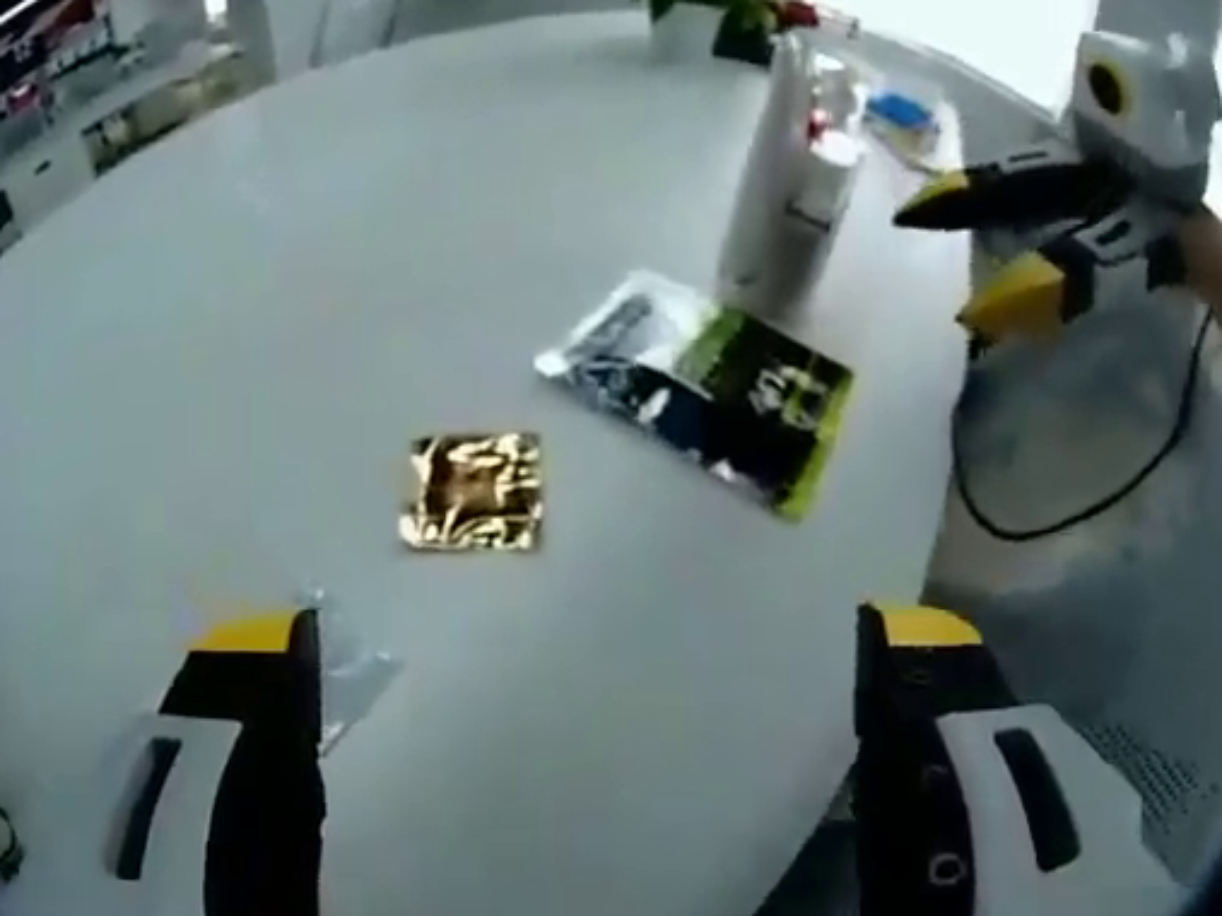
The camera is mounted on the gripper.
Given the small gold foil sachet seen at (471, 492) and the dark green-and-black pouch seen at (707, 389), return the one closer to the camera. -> That's the small gold foil sachet.
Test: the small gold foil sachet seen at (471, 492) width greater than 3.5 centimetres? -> yes
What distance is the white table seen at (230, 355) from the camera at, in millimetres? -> Roughly 281 millimetres.
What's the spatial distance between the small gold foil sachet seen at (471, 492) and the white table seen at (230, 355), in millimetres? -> 197 millimetres or so.
